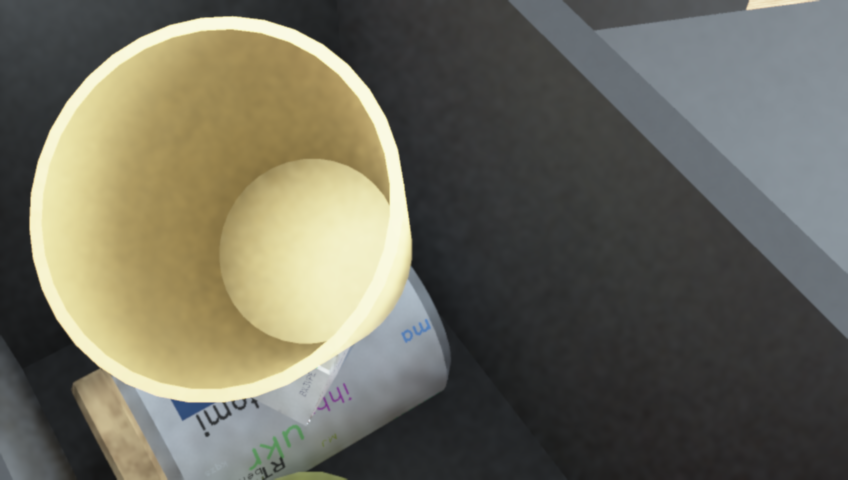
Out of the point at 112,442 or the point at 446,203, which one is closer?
the point at 112,442

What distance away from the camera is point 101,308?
26.7 centimetres

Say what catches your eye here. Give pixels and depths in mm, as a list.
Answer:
- cup (220, 211): 334 mm

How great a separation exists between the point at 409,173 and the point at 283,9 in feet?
0.28

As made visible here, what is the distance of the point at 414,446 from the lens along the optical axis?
467mm

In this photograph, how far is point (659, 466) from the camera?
372 millimetres

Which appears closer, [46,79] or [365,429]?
[46,79]

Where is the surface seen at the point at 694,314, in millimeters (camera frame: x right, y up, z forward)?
(76, -21, 304)

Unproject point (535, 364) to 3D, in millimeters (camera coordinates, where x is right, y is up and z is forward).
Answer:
(44, -49, 429)

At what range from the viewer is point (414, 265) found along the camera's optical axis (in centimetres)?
50.4

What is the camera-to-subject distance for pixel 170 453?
38.5 centimetres

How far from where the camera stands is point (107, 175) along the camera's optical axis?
0.917 feet

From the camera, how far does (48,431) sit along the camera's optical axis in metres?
0.43

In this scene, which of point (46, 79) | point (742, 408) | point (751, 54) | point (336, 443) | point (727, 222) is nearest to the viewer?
point (727, 222)

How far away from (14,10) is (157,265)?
11.1 cm

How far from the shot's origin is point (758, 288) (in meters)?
0.27

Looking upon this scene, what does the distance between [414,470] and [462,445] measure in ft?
0.08

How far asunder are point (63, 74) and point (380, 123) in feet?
0.59
